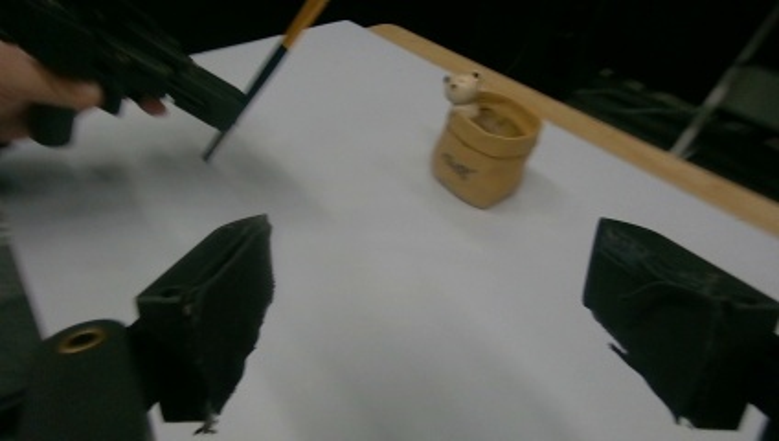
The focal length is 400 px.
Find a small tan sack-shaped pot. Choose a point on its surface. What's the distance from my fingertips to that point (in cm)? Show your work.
Where the fingertips would meet: at (420, 250), depth ~ 11.2 cm
Small tan sack-shaped pot: at (485, 144), depth ~ 31.4 cm
Forward = object depth - fingertip depth = 31.4 - 11.2 = 20.2 cm
Right of the fingertips ~ 6.8 cm
Down from the fingertips ~ -6.9 cm
Total distance = sqrt(forward**2 + right**2 + down**2) = sqrt(20.2**2 + 6.8**2 + (-6.9)**2) = 22.4 cm
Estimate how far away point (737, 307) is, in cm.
6.0
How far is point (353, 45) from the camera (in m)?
0.595
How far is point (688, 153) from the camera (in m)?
1.523
